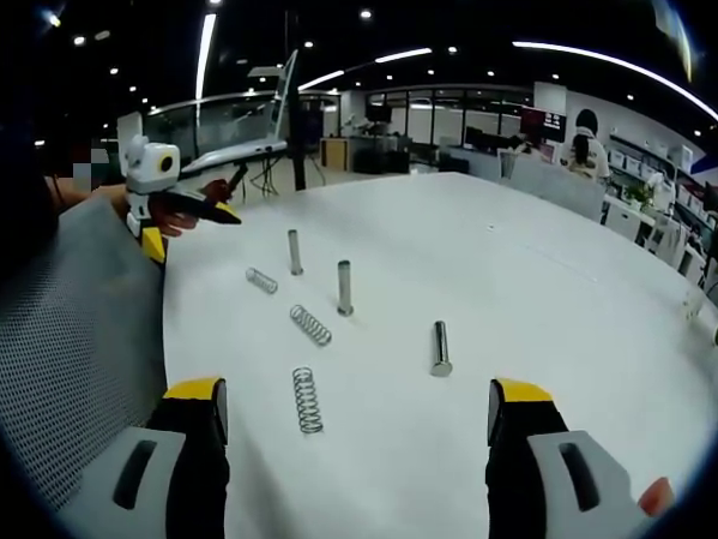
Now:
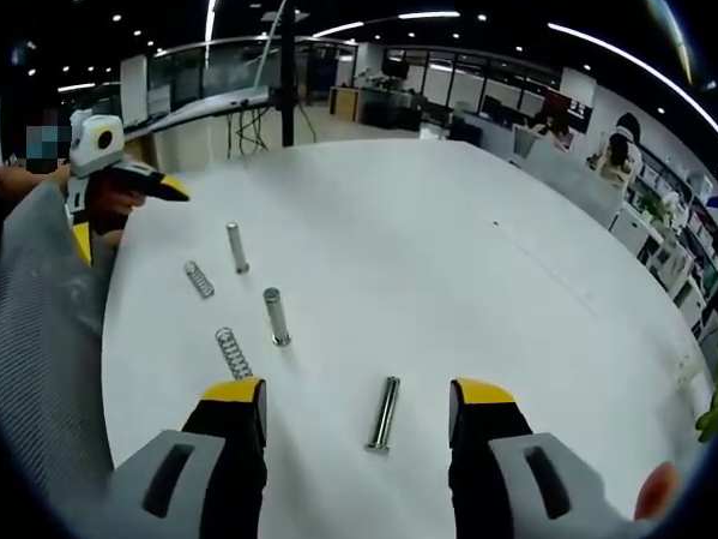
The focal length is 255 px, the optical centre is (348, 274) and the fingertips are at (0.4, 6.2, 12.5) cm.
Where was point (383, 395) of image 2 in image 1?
[436, 333]
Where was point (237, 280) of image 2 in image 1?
[295, 280]
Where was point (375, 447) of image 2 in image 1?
[441, 363]
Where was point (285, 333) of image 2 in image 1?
[350, 304]
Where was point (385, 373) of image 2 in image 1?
[433, 322]
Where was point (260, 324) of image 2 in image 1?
[324, 304]
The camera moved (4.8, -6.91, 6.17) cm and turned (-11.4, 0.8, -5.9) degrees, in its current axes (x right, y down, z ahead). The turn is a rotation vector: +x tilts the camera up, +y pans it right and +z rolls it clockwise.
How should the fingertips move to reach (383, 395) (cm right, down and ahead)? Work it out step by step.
Match in image 1: (436, 333)
Lens distortion: small
Corrected for the turn = (436, 333) rotated by (11.4, -0.8, 5.9) degrees = (426, 289)
Shift in y = 289 − 395 = -106 px
Pixels from centre = 289 − 274 = 15 px
Depth = (focal length × move down − pixels from centre × move ahead) / shift = (255 × (-6.91) − 15 × 6.17) / (-106) = (-1762.05 − 92.55) / (-106) = -1854.6 / (-106) = 17.5 cm
Right of the camera ≈ 2.7 cm
Down from the camera ≈ 9.0 cm
Offset = (right, down, depth) − fingertips = (2.7, 9.0, 17.5) − (0.4, 6.2, 12.5) = (2.3, 2.8, 5.0) cm
Is that point where the fingertips would close? no
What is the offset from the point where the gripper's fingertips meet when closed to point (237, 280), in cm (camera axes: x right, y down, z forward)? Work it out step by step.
Match in image 1: (295, 280)
Lens distortion: small
Corrected for the turn = (295, 280) rotated by (11.4, -0.8, 5.9) degrees = (293, 223)
Shift in y = 223 − 280 = -57 px
Pixels from centre = 223 − 274 = -51 px
Depth = (focal length × move down − pixels from centre × move ahead) / shift = (255 × (-6.91) − (-51) × 6.17) / (-57) = (-1762.05 − (-314.67)) / (-57) = -1447.38 / (-57) = 25.4 cm
Right of the camera ≈ -11.7 cm
Down from the camera ≈ 0.6 cm
Offset = (right, down, depth) − fingertips = (-11.7, 0.6, 25.4) − (0.4, 6.2, 12.5) = (-12.1, -5.6, 12.9) cm
Is that point where the fingertips would close? no
